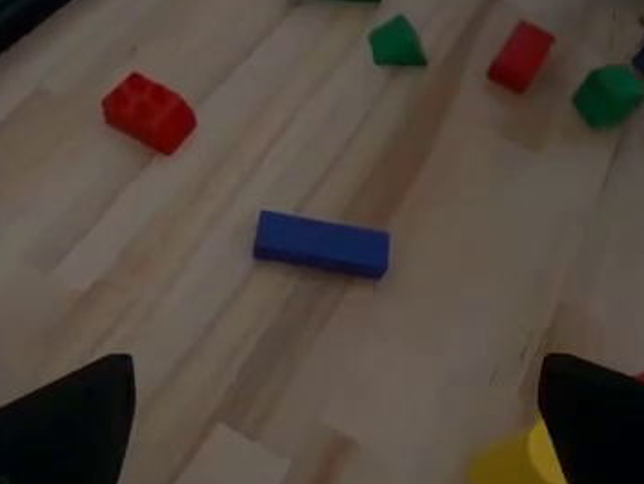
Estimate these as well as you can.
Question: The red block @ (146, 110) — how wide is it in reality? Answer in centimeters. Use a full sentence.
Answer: A grasp on the red block @ (146, 110) requires a jaw opening of about 3.4 cm.

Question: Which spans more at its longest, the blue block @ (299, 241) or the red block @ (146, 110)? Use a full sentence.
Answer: Taking the blue block @ (299, 241) and the red block @ (146, 110) at their real sizes, the bigger is the blue block.

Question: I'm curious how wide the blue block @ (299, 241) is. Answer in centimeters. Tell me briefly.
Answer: The blue block @ (299, 241) measures 2.7 cm across.

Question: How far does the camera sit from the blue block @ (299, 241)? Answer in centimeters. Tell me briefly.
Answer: The depth of the blue block @ (299, 241) is 32.7 cm.

